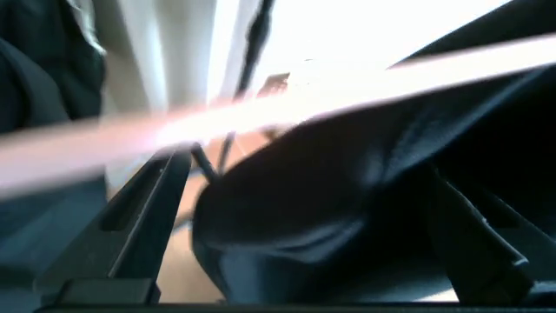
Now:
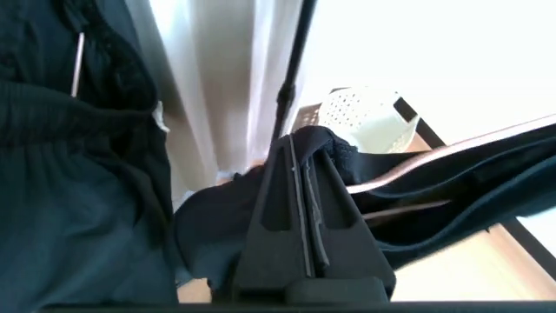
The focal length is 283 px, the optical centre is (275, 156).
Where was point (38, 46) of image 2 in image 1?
out of view
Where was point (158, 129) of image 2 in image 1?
[88, 44]
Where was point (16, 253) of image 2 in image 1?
out of view
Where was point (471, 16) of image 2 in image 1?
[449, 0]
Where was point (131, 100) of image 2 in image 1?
out of view
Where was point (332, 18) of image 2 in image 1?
out of view
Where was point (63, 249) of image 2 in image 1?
out of view
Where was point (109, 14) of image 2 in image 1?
out of view
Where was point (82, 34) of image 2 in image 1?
out of view
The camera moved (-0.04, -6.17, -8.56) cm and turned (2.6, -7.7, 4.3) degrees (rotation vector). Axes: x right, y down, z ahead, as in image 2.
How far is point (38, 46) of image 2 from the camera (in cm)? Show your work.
In image 1: out of view, so can't triangulate
Depth ≈ 26.1 cm
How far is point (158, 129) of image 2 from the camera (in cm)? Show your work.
In image 1: (88, 44)
Lens distortion: small
Without the rotation = (88, 44) rotated by (-2.6, 7.7, -4.3) degrees = (134, 78)
Disparity in y = 78 - 129 = -51 px
Pixels from centre = 78 - 156 = -78 px
Depth = (focal length × move down - pixels from centre × move ahead) / disparity = (283 × (-6.17) - (-78) × (-8.56)) / (-51) = (-1746.11 - 667.68) / (-51) = -2413.79 / (-51) = 47.3 cm
